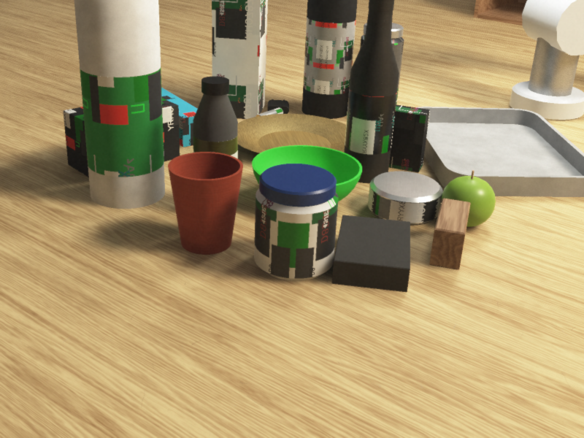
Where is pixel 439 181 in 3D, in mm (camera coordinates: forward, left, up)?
(970, -193, 49)

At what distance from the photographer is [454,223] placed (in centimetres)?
76.1

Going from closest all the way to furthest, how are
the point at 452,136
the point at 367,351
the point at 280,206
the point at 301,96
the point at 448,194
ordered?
the point at 367,351, the point at 280,206, the point at 448,194, the point at 452,136, the point at 301,96

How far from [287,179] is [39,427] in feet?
1.033

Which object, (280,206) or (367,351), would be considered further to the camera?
(280,206)

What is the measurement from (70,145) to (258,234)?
1.136ft

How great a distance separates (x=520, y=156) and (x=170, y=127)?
0.493m

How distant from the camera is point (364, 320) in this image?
67.3 centimetres

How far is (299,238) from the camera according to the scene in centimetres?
70.2

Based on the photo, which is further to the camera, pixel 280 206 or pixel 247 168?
pixel 247 168

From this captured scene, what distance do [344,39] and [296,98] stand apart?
16.9 cm

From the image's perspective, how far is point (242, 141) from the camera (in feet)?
3.387

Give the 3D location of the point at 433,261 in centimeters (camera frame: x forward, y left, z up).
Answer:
(76.5, -14.6, -4.4)

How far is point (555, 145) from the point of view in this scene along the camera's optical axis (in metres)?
1.087

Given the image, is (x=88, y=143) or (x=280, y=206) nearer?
(x=280, y=206)

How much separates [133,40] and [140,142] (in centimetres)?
11.4

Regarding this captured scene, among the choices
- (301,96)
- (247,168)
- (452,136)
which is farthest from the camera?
(301,96)

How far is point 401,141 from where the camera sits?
38.73 inches

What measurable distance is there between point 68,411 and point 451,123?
810 mm

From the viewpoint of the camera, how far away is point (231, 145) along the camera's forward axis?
0.820 m

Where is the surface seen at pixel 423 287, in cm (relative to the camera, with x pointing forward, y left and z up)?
(73.0, -12.9, -6.7)

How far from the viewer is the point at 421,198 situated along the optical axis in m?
0.836

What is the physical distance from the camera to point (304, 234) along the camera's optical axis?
701 millimetres
